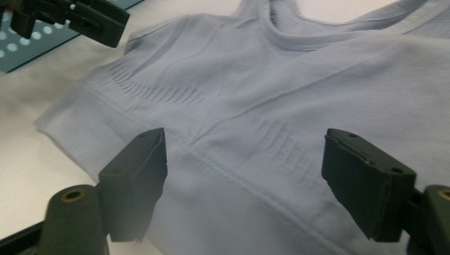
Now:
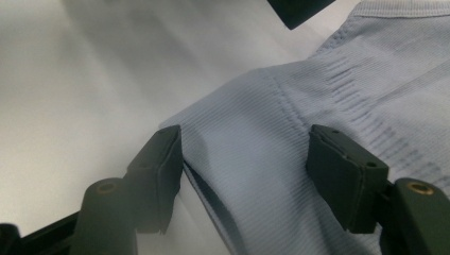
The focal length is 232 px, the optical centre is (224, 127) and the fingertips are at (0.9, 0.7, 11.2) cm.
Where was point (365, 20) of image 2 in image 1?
[132, 42]
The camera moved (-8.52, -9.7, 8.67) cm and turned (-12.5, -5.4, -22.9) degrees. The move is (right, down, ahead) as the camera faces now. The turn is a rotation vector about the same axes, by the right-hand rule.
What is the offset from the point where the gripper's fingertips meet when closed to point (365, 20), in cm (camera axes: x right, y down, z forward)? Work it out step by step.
In image 1: (132, 42)
Lens distortion: small
Corrected for the turn = (132, 42) rotated by (12.5, 5.4, 22.9) degrees = (200, -46)
Disparity in x = 200 - 365 = -165 px
Pixels from centre = 200 - 224 = -24 px
Depth = (focal length * move right - pixels from centre * move ahead) / disparity = (232 * (-8.52) - (-24) * 8.67) / (-165) = (-1976.64 - (-208.08)) / (-165) = -1768.56 / (-165) = 10.7 cm
Right of the camera = (x - centre x) * depth / focal length = (365 - 224) * 10.7 / 232 = 6.5 cm
Down from the camera = (y - centre y) * depth / focal length = (20 - 127) * 10.7 / 232 = -4.9 cm
Offset = (right, down, depth) - fingertips = (6.5, -4.9, 10.7) - (0.9, 0.7, 11.2) = (5.6, -5.6, -0.5) cm
Would the fingertips close on that exact spot? no
